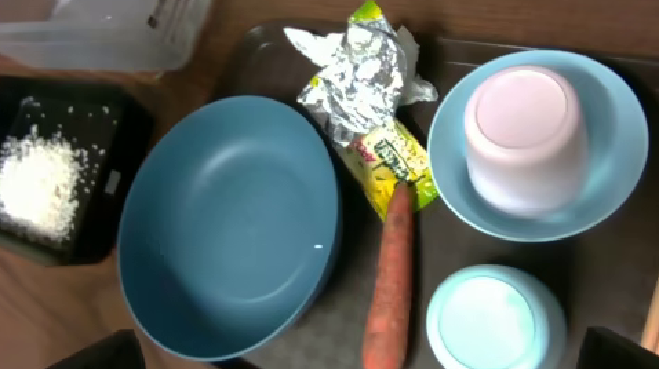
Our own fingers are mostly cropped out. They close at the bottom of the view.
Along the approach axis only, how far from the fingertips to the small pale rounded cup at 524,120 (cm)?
About 14.9 cm.

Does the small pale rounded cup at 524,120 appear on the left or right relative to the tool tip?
Right.

